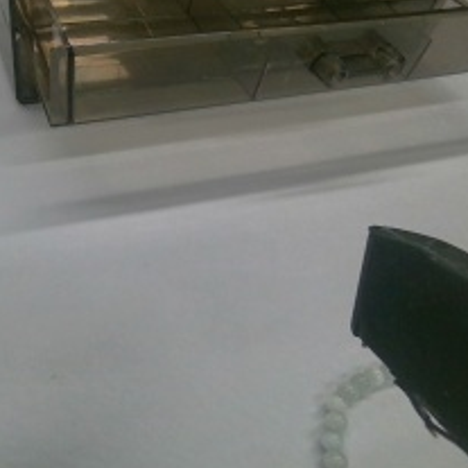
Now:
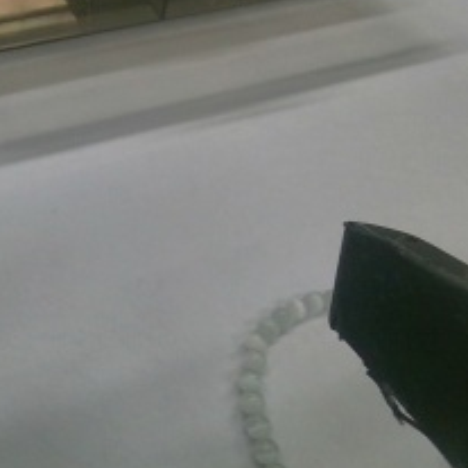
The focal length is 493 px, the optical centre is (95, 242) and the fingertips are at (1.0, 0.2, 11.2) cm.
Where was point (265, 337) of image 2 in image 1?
[346, 400]
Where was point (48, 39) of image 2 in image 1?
[150, 112]
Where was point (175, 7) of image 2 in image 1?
[264, 91]
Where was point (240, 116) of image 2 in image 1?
[316, 190]
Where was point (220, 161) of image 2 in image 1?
[297, 231]
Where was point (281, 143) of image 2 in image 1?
[355, 218]
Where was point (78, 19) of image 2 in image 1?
[175, 95]
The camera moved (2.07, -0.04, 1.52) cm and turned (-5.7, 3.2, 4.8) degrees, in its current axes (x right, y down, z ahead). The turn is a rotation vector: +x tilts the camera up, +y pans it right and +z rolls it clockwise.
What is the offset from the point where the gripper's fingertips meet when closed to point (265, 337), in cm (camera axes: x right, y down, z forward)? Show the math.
Same point in image 1: (346, 400)
Lens distortion: small
Without the rotation = (346, 400) rotated by (5.7, -3.2, -4.8) degrees = (316, 325)
Disparity in x = 316 - 265 = 51 px
Pixels from centre = 316 - 95 = 221 px
Depth = (focal length * move right - pixels from centre * move ahead) / disparity = (493 * 2.07 - 221 * 1.52) / 51 = (1020.51 - 335.92) / 51 = 684.59 / 51 = 13.4 cm
Right of the camera = (x - centre x) * depth / focal length = (265 - 95) * 13.4 / 493 = 4.6 cm
Down from the camera = (y - centre y) * depth / focal length = (337 - 242) * 13.4 / 493 = 2.6 cm
From the fingertips = (right, down, depth) - fingertips = (4.6, 2.6, 13.4) - (1.0, 0.2, 11.2) = (3.6, 2.4, 2.2) cm
Would closing now pinch that exact spot? no
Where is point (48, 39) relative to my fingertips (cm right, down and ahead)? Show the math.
Same point in image 1: (150, 112)
Lens distortion: small
Without the rotation = (150, 112) rotated by (5.7, -3.2, -4.8) degrees = (110, 55)
Disparity in x = 110 - 48 = 62 px
Pixels from centre = 110 - 95 = 15 px
Depth = (focal length * move right - pixels from centre * move ahead) / disparity = (493 * 2.07 - 15 * 1.52) / 62 = (1020.51 - 22.8) / 62 = 997.71 / 62 = 16.1 cm
Right of the camera = (x - centre x) * depth / focal length = (48 - 95) * 16.1 / 493 = -1.5 cm
Down from the camera = (y - centre y) * depth / focal length = (39 - 242) * 16.1 / 493 = -6.6 cm
From the fingertips = (right, down, depth) - fingertips = (-1.5, -6.6, 16.1) - (1.0, 0.2, 11.2) = (-2.5, -6.8, 4.9) cm
Would closing now pinch that exact spot? no
